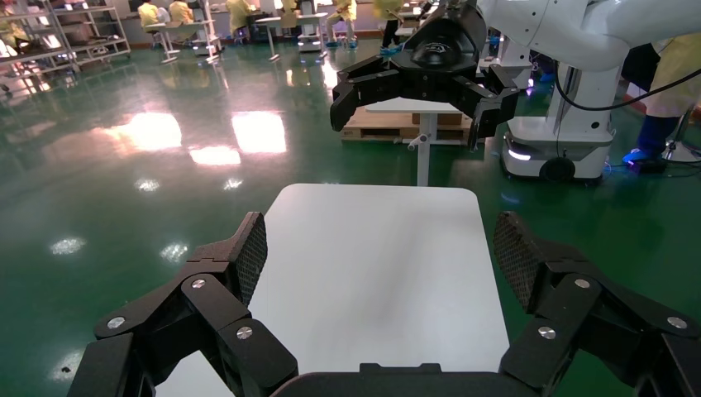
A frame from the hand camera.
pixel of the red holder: Red holder not found.
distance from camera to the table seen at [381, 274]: 0.75 m.
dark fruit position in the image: No dark fruit in this image.
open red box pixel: Not in frame.
